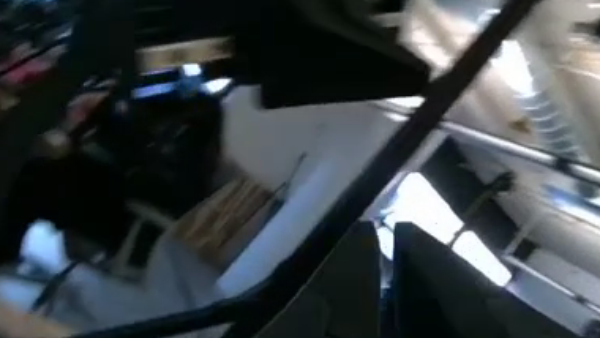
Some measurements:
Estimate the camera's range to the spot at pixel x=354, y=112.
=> Around 208.9 inches
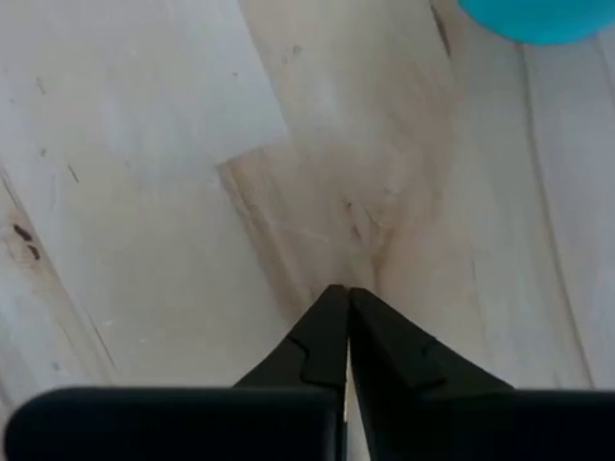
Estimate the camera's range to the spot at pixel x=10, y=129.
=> Around 3.5 inches
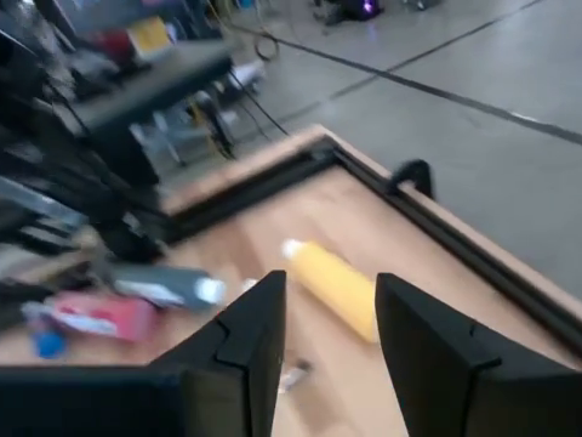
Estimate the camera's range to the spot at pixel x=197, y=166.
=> Around 111.0 inches
